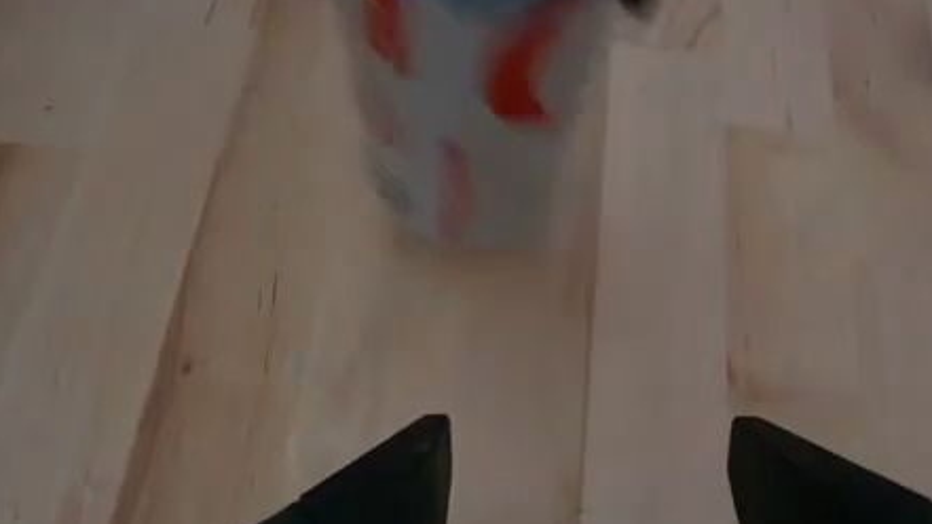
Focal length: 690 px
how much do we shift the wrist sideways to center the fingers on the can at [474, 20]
Left: 2 cm
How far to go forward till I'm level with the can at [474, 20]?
4 cm
